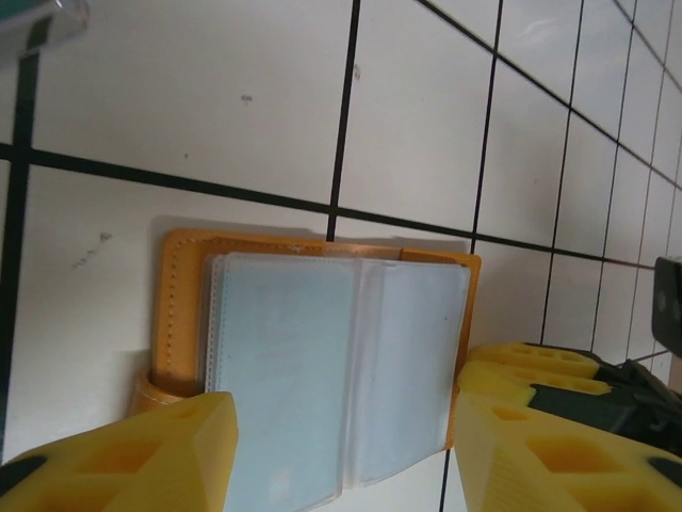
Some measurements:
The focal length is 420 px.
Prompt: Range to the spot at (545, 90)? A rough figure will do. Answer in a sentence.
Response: The camera sees the spot at (545, 90) at a depth of 267 mm.

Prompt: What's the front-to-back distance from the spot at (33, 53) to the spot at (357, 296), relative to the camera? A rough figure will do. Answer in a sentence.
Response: Taking the spot at (33, 53) as the reference, the spot at (357, 296) is farther away by 64 mm.

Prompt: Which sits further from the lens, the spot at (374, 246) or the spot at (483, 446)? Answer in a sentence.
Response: Comparing how far the spot at (483, 446) and the spot at (374, 246) are from the camera, the farther is the spot at (374, 246).

